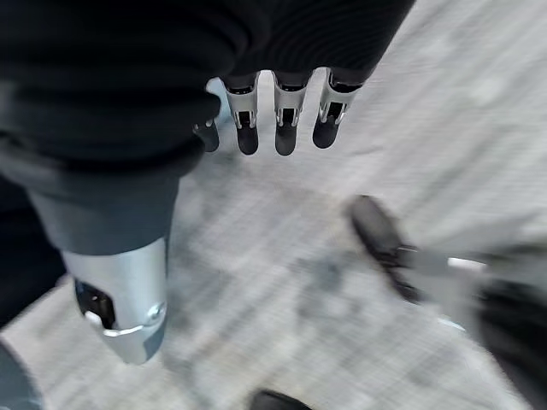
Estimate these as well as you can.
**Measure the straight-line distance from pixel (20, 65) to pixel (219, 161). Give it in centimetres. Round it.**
54 centimetres

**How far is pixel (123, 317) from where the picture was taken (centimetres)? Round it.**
6 centimetres

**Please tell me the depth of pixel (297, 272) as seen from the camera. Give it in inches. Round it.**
20 inches

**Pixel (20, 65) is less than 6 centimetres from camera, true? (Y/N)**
Y

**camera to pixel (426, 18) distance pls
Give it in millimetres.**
530 millimetres

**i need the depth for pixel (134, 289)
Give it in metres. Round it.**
0.06 metres

